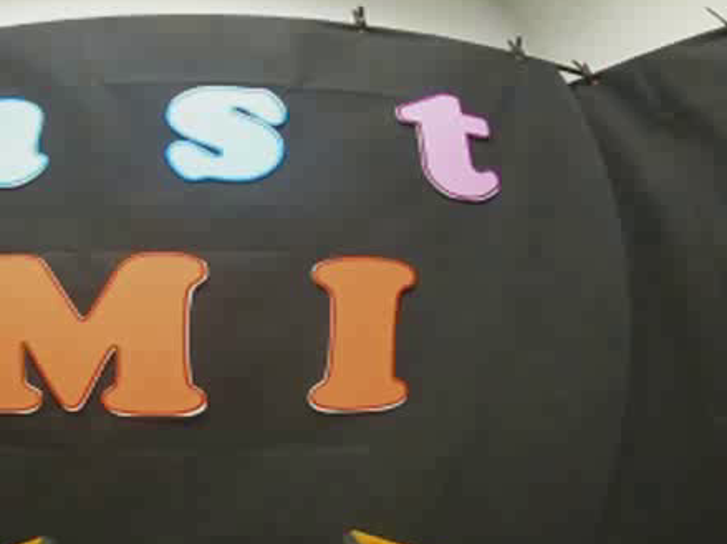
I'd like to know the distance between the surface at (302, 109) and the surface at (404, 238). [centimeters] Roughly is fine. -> Looks like 29 centimeters.
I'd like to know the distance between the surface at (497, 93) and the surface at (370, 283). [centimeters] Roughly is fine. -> Looks like 55 centimeters.
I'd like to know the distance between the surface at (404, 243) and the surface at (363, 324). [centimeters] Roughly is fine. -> Looks like 16 centimeters.
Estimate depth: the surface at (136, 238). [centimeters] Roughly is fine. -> The surface at (136, 238) sits about 72 centimeters away.
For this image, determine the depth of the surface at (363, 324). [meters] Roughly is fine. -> 0.80 meters, roughly.
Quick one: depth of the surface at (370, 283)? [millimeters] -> Estimated at 819 millimeters.
